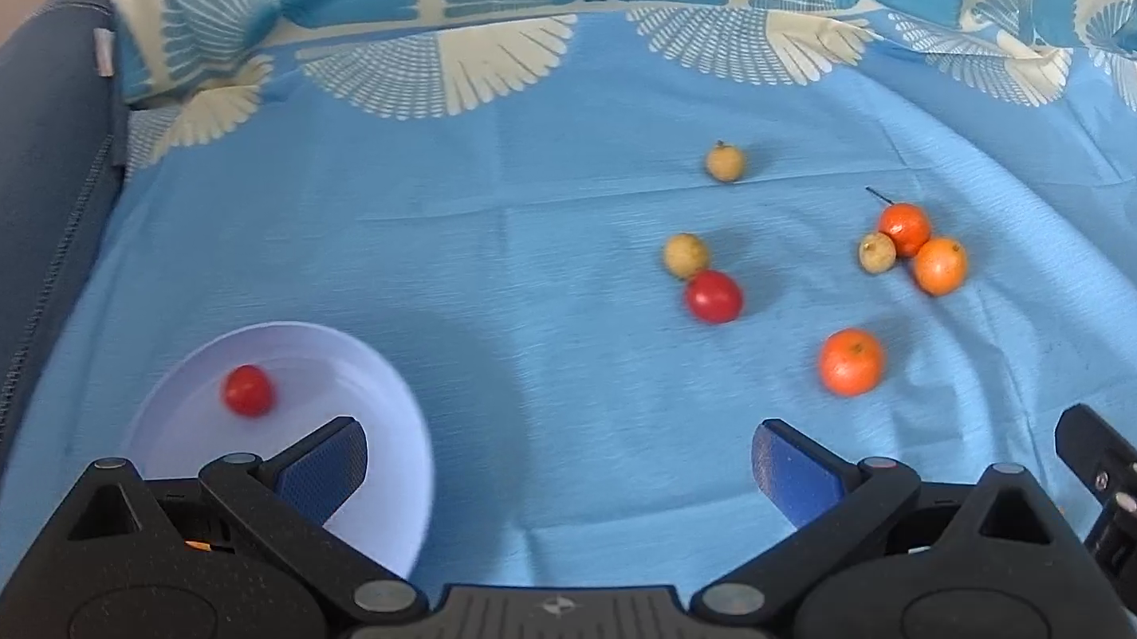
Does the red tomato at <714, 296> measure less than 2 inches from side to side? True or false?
True
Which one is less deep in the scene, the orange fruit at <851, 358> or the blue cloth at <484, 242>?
orange fruit
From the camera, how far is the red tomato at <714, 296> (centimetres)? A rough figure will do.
33
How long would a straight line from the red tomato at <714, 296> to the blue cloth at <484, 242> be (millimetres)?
151
